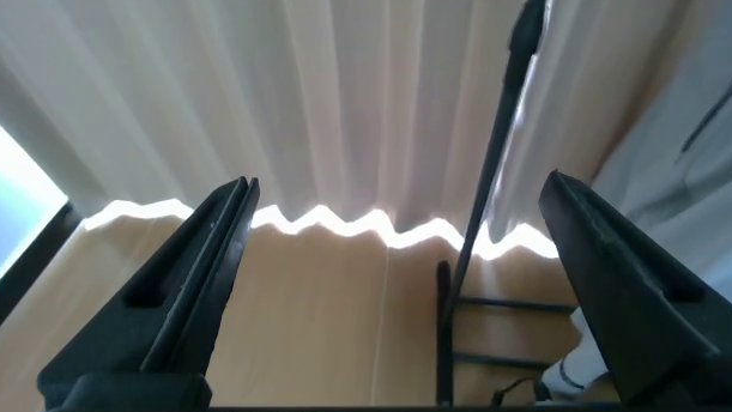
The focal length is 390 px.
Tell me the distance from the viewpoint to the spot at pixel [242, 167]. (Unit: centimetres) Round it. It's 100 centimetres away.
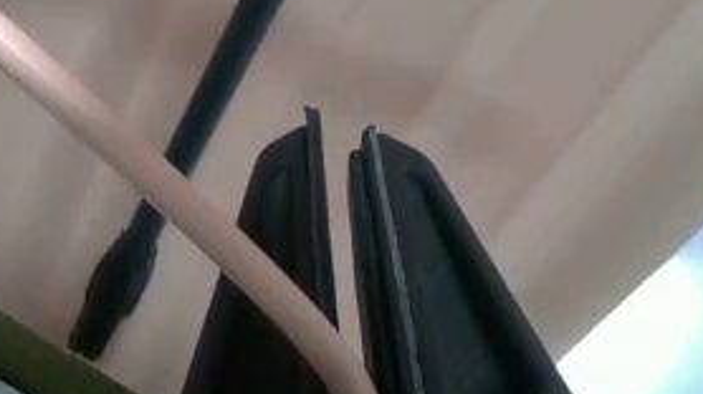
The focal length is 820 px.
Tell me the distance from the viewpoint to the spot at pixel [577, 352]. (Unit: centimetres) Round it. It's 99 centimetres away.
